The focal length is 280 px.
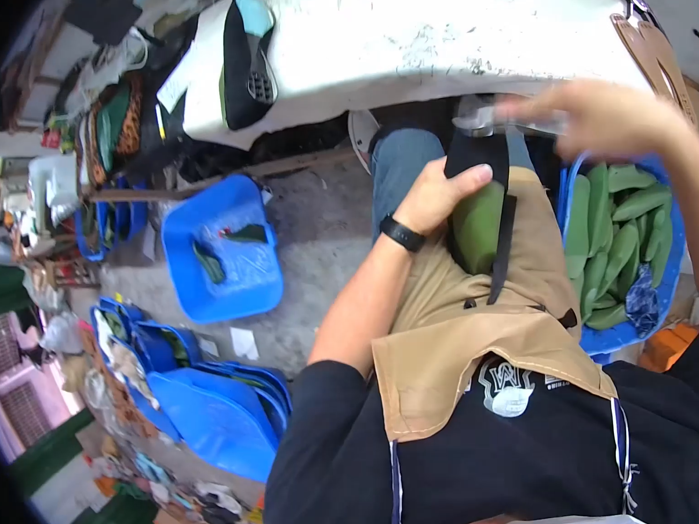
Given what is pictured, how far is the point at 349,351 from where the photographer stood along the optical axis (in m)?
0.34

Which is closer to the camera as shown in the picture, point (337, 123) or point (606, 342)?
point (606, 342)

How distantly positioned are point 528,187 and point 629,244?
18.62 inches

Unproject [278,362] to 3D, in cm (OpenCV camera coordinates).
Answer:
(-34.5, 46.7, 123.3)

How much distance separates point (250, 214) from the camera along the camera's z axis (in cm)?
107.4

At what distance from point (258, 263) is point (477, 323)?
1050 millimetres

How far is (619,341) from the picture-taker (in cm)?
51.0

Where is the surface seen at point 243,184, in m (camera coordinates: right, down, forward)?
(-0.439, -0.312, 1.057)

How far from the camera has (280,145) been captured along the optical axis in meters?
0.96

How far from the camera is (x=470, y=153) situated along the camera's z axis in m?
0.27

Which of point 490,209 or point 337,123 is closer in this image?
point 490,209

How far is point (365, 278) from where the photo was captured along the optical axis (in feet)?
1.14

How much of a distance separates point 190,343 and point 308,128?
122.3cm

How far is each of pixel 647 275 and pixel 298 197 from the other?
1.23m

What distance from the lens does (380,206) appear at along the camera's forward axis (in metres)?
0.44

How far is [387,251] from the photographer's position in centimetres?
34.0

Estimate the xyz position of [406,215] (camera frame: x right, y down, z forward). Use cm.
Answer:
(6.9, -5.7, 33.0)

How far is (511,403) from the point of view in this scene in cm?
19.5

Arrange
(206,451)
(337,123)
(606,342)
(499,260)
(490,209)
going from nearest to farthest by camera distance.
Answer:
(490,209) < (499,260) < (606,342) < (337,123) < (206,451)

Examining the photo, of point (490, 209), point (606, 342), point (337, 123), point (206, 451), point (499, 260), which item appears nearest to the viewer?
point (490, 209)

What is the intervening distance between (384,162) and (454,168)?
165 millimetres

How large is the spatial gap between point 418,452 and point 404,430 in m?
0.02
